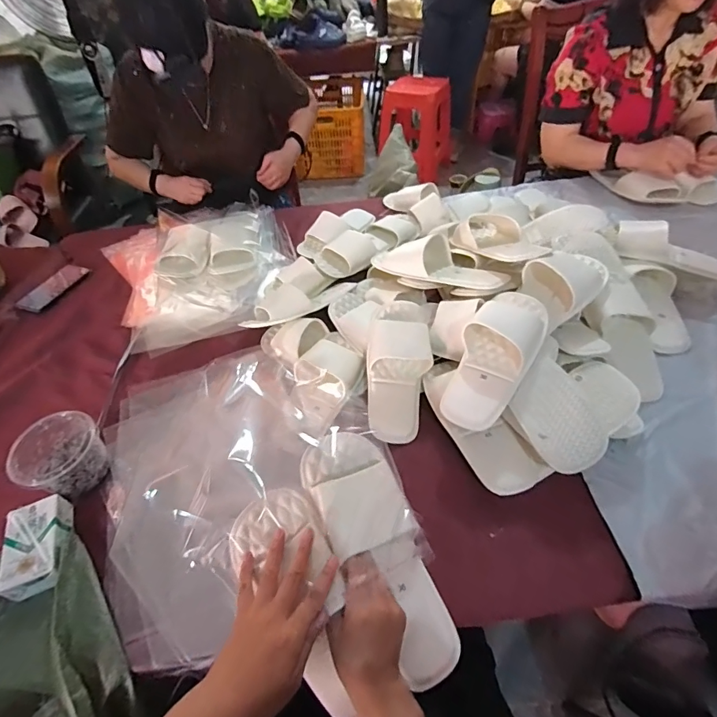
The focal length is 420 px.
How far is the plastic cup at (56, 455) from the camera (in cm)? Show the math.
Edges: (6, 459), (108, 458)
True size across the line of sight: about 15.0 cm
Size in the image = sqrt((108 - 6)^2 + (459 - 458)^2) = 102 px
Distance = focal length * true size / size in the image = 420 * 15.0 / 102 = 61.8 cm
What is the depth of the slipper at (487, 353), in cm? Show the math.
Edges: (530, 296), (454, 425)
True size across the line of sight: about 21.6 cm
Size in the image = sqrt((530 - 454)^2 + (425 - 296)^2) = 150 px
Distance = focal length * true size / size in the image = 420 * 21.6 / 150 = 60.5 cm
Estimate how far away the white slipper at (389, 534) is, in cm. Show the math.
Edges: (327, 433), (441, 682)
True size across the line of sight: about 30.3 cm
Size in the image = sqrt((441 - 327)^2 + (682 - 433)^2) = 274 px
Distance = focal length * true size / size in the image = 420 * 30.3 / 274 = 46.4 cm
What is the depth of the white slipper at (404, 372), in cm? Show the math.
Edges: (399, 300), (399, 444)
True size across the line of sight: about 23.3 cm
Size in the image = 444 - 300 = 144 px
Distance = focal length * true size / size in the image = 420 * 23.3 / 144 = 68.0 cm
